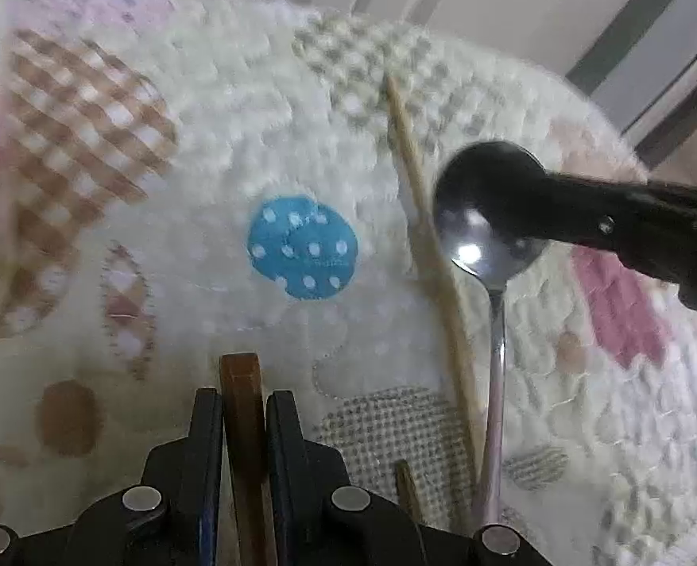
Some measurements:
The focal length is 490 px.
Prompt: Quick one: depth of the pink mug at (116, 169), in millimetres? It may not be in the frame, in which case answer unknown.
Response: unknown

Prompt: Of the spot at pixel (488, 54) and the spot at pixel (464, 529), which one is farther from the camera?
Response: the spot at pixel (488, 54)

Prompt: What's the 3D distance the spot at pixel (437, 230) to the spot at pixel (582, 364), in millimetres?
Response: 117mm

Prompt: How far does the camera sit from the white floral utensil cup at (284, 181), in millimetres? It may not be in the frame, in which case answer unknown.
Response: unknown

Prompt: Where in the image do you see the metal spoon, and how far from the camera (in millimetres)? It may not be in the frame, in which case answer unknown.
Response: (485, 225), 141mm

